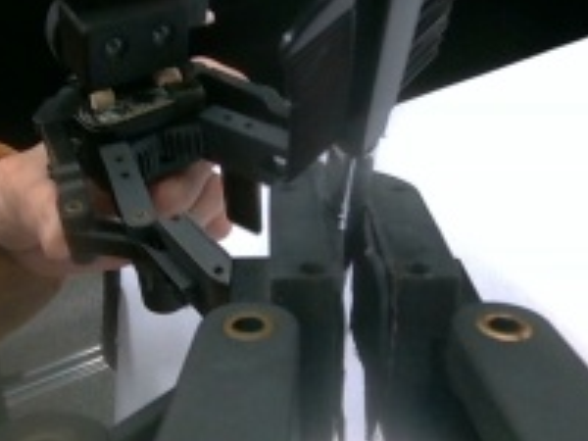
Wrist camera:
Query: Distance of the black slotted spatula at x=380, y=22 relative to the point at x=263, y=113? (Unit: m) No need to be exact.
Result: roughly 0.17 metres
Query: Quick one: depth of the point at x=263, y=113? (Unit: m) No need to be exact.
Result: roughly 0.25 metres
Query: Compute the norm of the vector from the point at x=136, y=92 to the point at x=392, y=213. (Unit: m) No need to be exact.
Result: roughly 0.17 metres
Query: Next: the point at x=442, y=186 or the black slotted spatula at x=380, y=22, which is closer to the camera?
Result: the black slotted spatula at x=380, y=22
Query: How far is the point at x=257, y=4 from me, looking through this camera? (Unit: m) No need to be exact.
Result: roughly 0.90 metres
